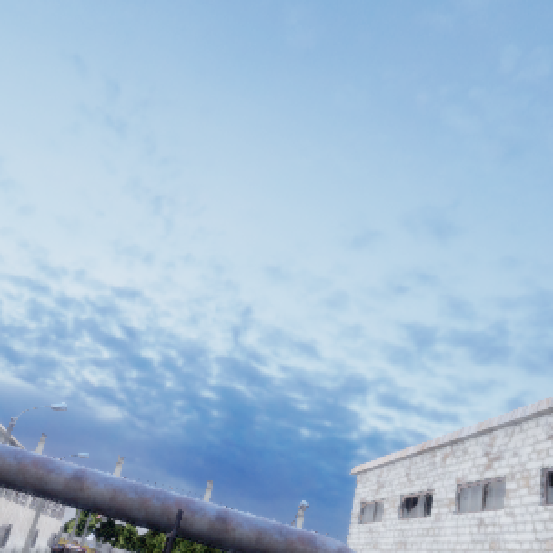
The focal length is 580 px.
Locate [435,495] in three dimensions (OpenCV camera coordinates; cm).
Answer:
(572, 840, 2251)

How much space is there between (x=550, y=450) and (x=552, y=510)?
5.49ft

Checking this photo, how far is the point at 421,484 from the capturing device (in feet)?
78.4

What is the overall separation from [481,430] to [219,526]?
14553 millimetres

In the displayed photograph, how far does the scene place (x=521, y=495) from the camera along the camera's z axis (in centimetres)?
1790

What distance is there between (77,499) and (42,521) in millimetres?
72831

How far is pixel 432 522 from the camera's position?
2209cm

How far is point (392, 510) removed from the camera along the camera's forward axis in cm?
2563

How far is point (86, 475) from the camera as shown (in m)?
7.99

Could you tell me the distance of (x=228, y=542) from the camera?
815 centimetres

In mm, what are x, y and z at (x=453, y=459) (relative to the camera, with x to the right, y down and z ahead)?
(6205, 6864, 22183)

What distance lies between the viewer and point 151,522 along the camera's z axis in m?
8.02

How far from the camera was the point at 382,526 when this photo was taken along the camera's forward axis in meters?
26.0

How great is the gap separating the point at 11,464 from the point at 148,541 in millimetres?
68716

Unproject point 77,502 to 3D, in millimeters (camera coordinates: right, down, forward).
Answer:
(-2947, 3379, 7897)

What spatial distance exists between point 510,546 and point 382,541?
9.02 metres

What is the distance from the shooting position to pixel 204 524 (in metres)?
8.09

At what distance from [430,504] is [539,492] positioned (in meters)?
14.9
